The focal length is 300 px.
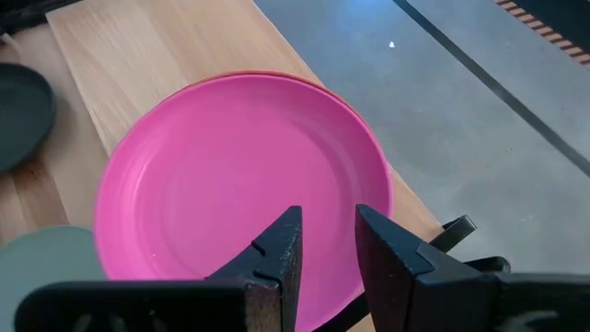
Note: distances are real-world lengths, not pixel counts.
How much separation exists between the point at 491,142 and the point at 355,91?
70.4 cm

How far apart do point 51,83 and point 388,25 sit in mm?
1733

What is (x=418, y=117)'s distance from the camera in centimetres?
148.3

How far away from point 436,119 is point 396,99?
8.61 inches

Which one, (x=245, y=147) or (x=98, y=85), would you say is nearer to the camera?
(x=245, y=147)

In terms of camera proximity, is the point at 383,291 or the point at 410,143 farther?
the point at 410,143

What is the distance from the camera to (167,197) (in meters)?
0.216

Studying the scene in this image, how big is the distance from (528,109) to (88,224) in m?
1.889

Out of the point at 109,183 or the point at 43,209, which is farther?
the point at 43,209

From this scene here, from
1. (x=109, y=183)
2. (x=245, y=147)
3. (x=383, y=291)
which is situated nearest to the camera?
(x=383, y=291)

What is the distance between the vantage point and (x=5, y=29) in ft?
1.579

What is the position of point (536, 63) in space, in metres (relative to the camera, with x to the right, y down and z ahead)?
(1.329, -0.584, 1.672)

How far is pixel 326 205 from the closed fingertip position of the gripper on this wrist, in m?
0.115

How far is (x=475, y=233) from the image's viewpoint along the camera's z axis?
4.079ft

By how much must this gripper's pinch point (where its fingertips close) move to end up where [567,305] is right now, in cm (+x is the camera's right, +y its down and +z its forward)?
(2.1, -0.2, -7.4)

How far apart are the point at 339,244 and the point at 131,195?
150mm

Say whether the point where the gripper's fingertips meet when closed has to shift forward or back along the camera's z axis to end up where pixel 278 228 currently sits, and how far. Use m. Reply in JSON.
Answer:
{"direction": "back", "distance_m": 0.024}

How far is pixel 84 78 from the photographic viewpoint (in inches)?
10.92

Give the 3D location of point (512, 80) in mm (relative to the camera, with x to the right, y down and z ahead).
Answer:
(1148, -467, 1609)

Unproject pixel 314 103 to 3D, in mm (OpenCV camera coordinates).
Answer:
(11, -51, 242)

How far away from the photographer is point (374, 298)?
0.084m

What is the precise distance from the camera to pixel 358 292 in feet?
0.621

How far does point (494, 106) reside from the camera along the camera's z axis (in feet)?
5.018

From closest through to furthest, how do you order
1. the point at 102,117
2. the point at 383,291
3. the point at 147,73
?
the point at 383,291 → the point at 102,117 → the point at 147,73

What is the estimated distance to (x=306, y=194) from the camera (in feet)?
0.744

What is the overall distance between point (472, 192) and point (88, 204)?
1.402 m

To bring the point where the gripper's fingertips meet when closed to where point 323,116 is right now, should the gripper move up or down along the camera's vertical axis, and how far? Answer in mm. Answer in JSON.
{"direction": "up", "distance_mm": 59}
